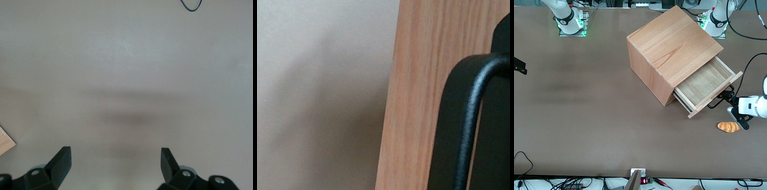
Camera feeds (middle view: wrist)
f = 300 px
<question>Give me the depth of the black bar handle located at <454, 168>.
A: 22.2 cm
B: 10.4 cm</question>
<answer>B</answer>
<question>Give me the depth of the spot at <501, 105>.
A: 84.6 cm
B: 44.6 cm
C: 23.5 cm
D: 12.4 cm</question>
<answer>D</answer>
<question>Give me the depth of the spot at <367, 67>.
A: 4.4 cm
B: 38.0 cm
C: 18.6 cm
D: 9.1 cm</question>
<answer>B</answer>
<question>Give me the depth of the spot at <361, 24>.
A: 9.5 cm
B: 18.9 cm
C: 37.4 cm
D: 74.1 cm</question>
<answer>C</answer>
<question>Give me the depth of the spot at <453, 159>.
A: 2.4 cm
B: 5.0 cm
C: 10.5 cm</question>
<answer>C</answer>
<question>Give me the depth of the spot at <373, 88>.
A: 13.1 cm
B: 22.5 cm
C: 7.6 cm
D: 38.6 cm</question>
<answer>D</answer>
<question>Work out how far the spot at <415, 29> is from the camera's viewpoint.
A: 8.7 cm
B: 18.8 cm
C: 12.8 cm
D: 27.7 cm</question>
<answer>B</answer>
